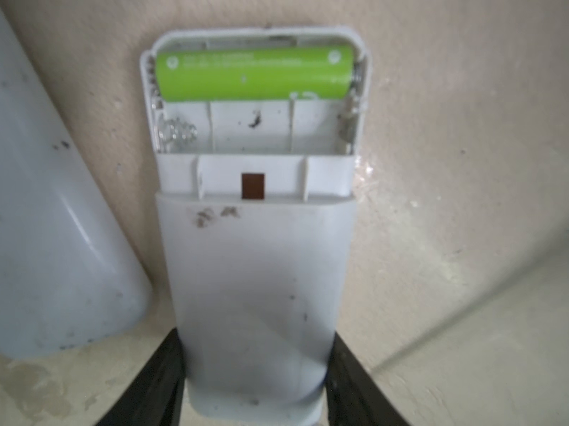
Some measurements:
1. which is deeper the pale grey casing at x=16, y=221 or the point at x=345, y=400
The point at x=345, y=400
2. Any idea how far the pale grey casing at x=16, y=221 is from the white remote control at x=256, y=276 (cm)?
Roughly 6.3 cm
3. Estimate how far the point at x=141, y=306 lies from the point at x=476, y=16 in the physical scene. Report lengths in cm.
Roughly 12.5 cm
4. Give me the depth of the point at x=476, y=16. Report lengths in cm.
Roughly 7.1 cm
